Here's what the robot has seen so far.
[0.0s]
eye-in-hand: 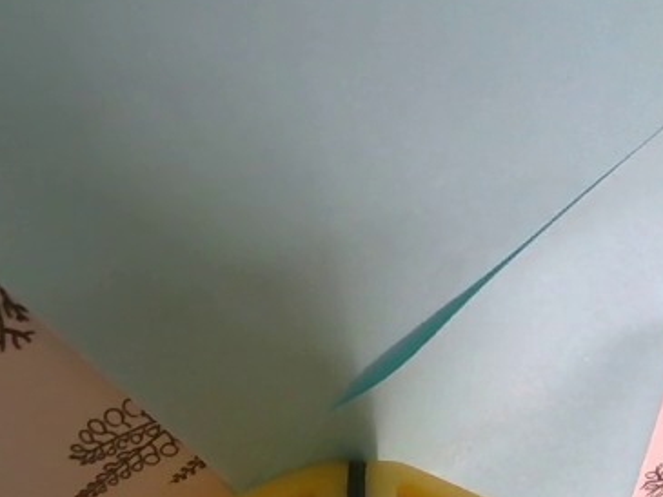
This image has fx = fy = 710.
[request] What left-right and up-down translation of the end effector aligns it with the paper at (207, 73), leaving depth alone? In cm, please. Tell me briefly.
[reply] The move is 1.4 centimetres left and 5.7 centimetres up.
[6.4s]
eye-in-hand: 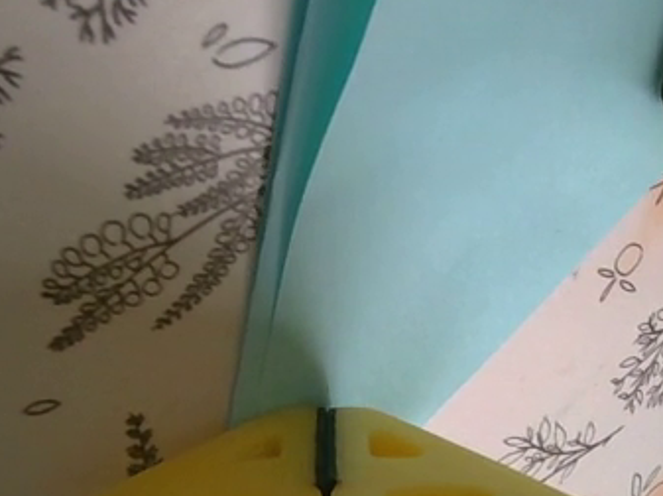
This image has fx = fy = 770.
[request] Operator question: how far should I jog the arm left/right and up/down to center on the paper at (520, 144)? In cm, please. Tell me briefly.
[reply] The move is 2.4 centimetres right and 3.3 centimetres up.
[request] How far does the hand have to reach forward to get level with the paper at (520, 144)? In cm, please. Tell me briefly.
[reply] I'd say 1.5 centimetres.
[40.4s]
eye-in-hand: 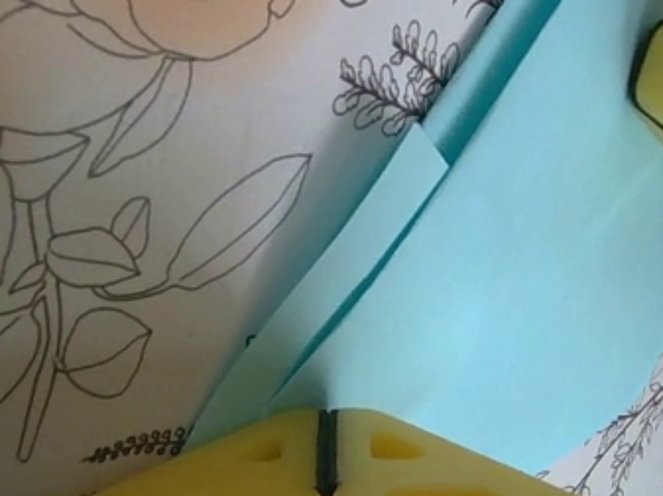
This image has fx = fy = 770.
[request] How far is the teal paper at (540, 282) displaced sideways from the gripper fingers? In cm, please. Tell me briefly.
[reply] About 3.5 centimetres right, I think.
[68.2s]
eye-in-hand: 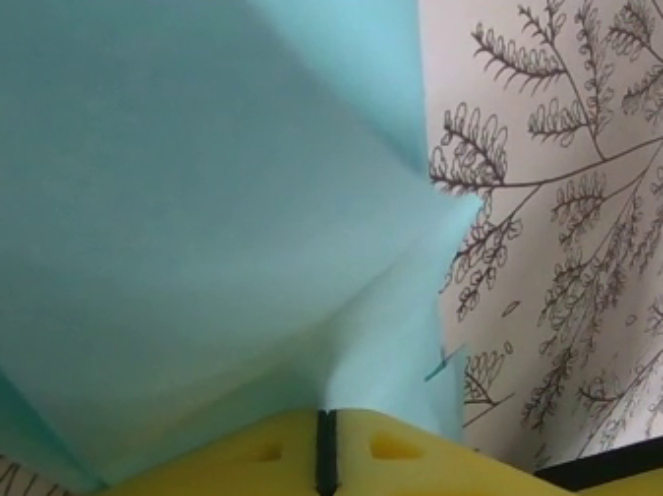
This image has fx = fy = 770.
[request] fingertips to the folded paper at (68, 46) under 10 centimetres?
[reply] Yes.
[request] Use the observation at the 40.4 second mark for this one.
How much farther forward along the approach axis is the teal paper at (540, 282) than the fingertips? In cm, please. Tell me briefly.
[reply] The teal paper at (540, 282) is 3.4 centimetres ahead.
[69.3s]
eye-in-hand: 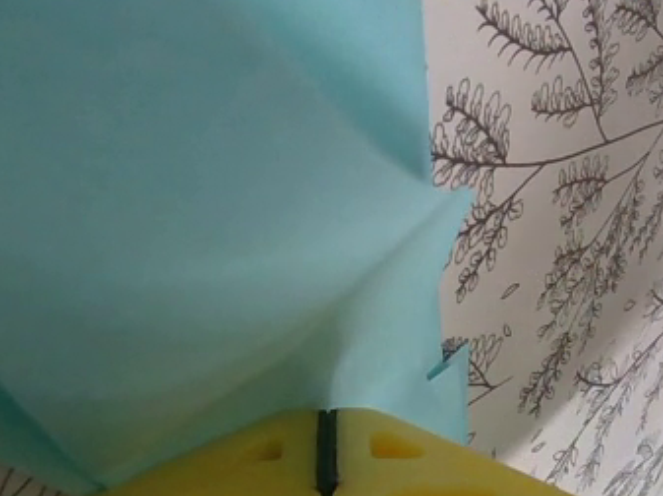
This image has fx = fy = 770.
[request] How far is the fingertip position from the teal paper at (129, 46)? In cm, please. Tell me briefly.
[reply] Estimated at 5.7 centimetres.
